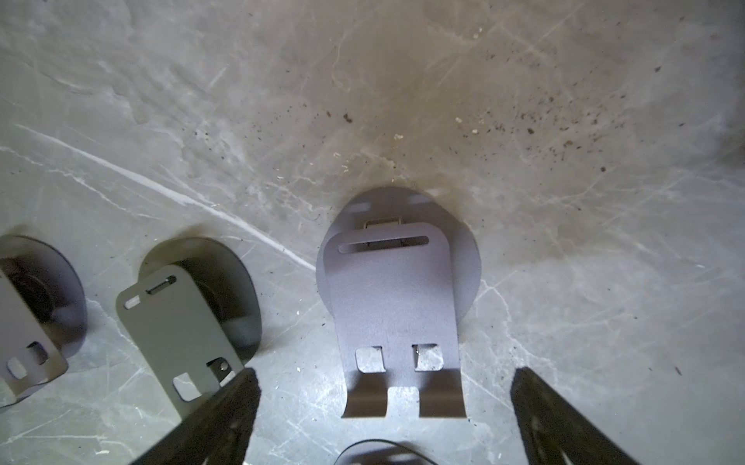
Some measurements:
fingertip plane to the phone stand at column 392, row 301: 0.03 m
